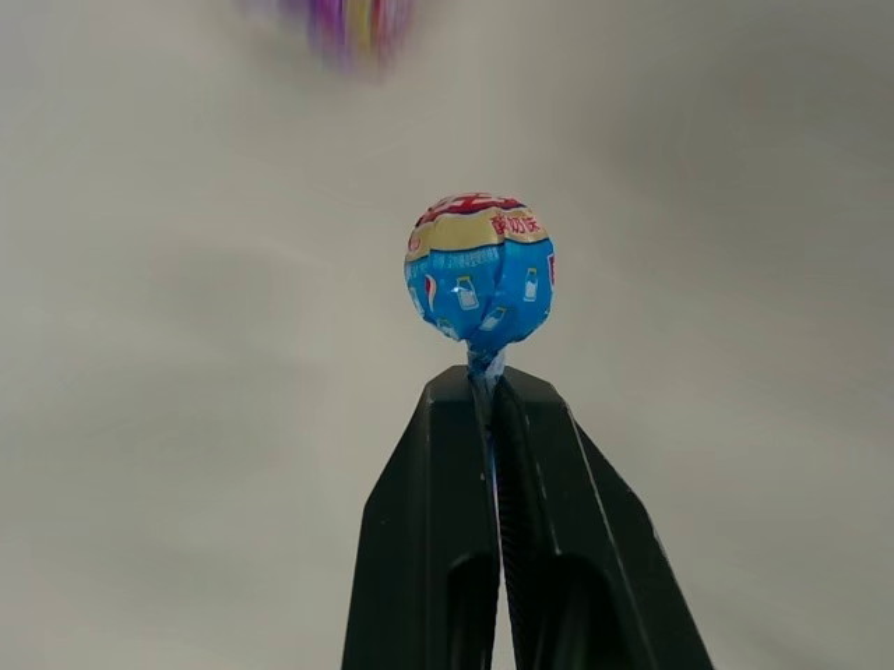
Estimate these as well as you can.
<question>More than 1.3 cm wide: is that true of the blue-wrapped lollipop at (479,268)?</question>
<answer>Yes.</answer>
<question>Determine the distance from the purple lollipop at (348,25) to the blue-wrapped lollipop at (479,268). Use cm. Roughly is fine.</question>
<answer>12 cm.</answer>
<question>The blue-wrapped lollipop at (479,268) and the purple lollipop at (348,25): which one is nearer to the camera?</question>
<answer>The blue-wrapped lollipop.</answer>
